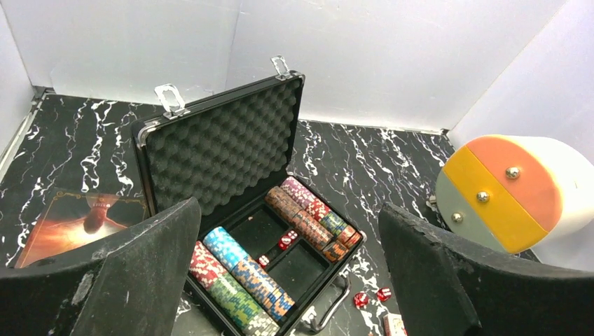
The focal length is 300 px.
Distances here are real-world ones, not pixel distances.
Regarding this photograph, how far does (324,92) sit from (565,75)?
602 mm

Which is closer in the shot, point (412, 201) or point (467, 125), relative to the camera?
point (412, 201)

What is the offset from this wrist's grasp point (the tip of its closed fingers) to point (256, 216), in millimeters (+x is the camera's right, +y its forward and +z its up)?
(-64, 419, -68)

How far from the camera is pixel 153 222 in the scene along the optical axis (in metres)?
0.108

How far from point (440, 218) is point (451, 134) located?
0.461 metres

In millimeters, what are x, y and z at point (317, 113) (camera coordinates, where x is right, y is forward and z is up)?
(74, 859, 164)

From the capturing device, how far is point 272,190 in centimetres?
57.2

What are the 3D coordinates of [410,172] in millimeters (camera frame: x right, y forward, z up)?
(324, 821, -4)

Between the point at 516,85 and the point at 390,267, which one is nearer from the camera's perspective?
the point at 390,267

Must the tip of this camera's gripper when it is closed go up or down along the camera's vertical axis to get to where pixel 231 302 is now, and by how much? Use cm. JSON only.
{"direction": "down", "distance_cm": 16.4}

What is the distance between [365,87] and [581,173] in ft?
1.615

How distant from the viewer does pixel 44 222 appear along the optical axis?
1.447 ft

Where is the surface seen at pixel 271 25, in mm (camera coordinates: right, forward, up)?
(-44, 656, 317)

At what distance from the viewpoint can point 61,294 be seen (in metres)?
0.061

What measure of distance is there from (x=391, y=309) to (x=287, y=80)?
433 mm

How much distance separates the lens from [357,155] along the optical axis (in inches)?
31.64

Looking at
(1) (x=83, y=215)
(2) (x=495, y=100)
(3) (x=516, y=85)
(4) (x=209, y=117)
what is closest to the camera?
(4) (x=209, y=117)

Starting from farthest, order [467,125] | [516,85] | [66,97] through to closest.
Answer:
[467,125] > [516,85] > [66,97]

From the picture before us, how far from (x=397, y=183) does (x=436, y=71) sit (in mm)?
347

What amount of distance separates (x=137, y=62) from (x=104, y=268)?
2.271 feet

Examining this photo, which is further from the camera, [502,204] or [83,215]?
[502,204]

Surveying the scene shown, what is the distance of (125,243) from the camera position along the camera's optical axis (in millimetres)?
89

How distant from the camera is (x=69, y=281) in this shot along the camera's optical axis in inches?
2.48

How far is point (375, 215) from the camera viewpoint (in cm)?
67.3

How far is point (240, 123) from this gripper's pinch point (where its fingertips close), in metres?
0.333

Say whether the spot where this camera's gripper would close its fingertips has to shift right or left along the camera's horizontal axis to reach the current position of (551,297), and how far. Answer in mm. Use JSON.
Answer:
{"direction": "right", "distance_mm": 46}

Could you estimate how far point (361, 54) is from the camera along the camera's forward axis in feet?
2.473
